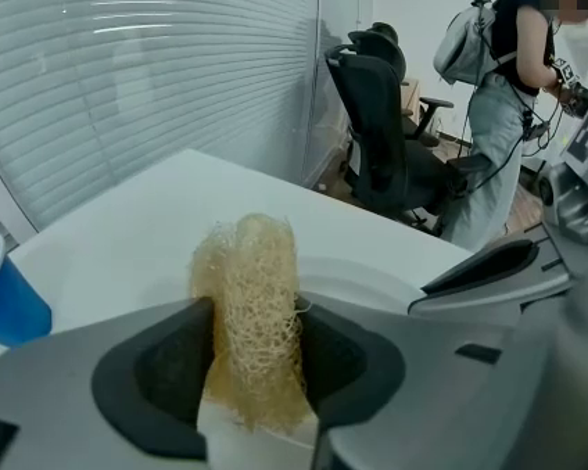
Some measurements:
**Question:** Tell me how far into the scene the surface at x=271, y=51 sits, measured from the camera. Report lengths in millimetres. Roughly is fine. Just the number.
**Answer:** 479

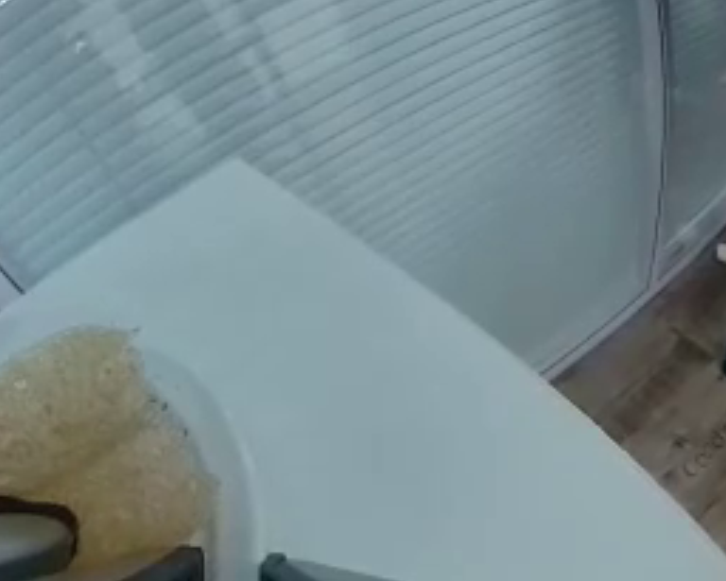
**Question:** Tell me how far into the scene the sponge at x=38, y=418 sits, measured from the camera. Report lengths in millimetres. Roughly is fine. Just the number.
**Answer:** 63

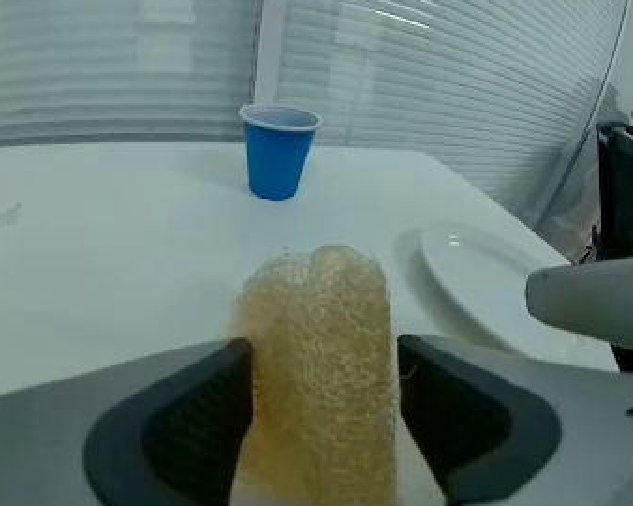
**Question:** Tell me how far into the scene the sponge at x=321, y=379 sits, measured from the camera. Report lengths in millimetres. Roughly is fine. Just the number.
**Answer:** 106

